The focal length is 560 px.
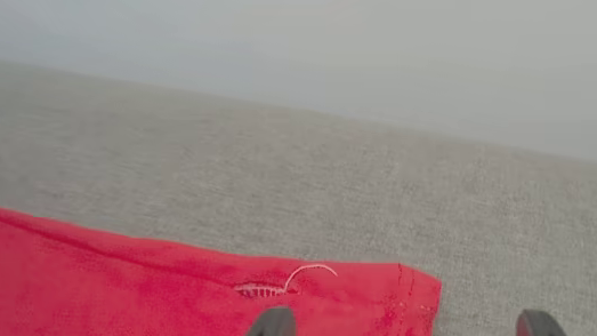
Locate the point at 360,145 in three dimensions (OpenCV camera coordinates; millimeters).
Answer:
(35, -13, 323)

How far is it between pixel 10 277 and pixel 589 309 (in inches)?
9.22

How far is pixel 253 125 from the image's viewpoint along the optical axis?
1.127ft

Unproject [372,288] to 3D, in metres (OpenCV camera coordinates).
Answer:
(0.028, 0.045, 0.210)

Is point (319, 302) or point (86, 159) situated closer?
point (319, 302)

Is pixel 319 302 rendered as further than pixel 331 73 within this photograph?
No

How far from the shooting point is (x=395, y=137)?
33.2 cm

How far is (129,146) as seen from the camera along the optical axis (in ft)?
1.065

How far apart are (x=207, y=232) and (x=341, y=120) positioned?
12.4cm

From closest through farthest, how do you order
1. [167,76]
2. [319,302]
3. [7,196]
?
[319,302] → [7,196] → [167,76]

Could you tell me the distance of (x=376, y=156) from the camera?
0.314 meters

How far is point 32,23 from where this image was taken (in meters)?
0.637

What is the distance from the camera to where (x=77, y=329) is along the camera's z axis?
216 millimetres

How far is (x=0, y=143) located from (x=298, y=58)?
0.935ft

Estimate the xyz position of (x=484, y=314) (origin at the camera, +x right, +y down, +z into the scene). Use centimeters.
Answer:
(7.4, 5.8, 21.3)

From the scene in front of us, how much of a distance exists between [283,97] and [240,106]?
0.710 ft

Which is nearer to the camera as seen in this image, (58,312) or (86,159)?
(58,312)

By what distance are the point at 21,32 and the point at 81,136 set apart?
0.372 metres

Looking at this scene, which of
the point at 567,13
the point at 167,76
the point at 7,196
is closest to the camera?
the point at 7,196

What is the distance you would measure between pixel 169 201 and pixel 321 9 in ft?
0.951

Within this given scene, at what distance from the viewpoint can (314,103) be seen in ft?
1.875

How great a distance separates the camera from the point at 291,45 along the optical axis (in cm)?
54.6

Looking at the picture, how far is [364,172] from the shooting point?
0.299 meters
